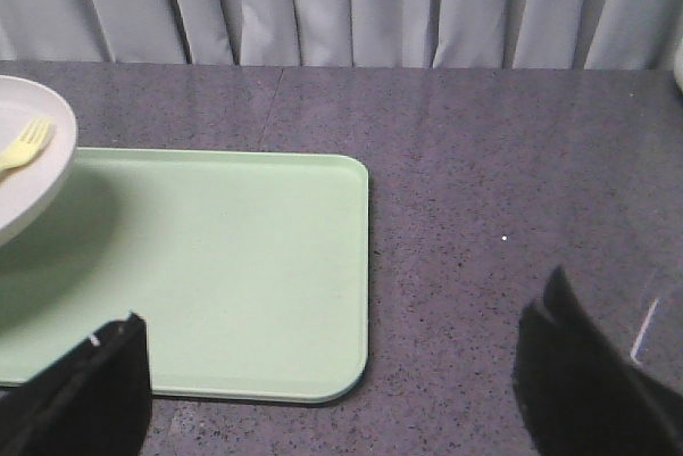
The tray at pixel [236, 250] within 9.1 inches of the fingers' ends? No.
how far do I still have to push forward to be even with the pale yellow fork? 13.7 inches.
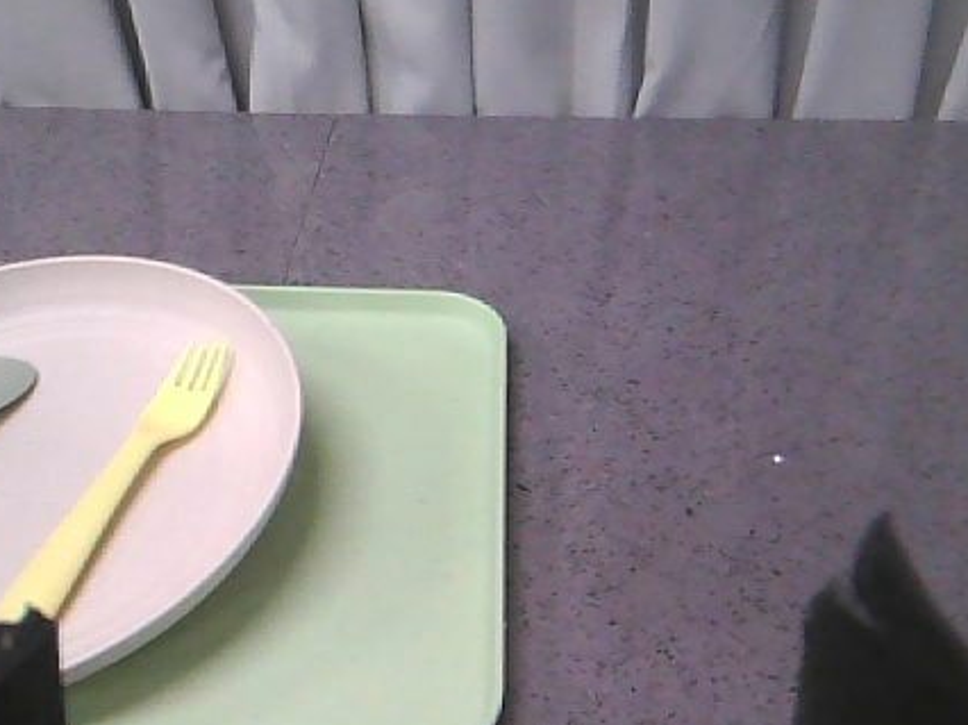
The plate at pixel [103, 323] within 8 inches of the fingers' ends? No.
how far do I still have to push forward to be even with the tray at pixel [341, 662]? 8.8 inches.
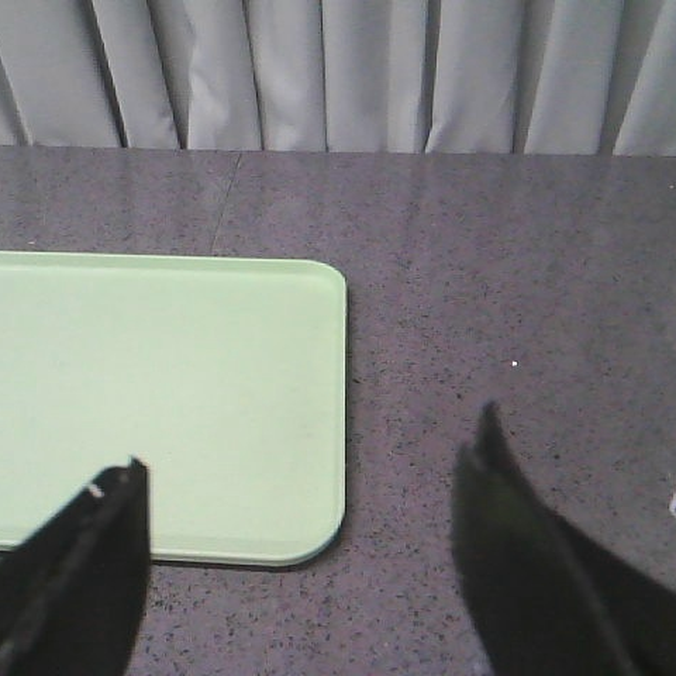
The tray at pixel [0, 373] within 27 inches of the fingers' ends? Yes.
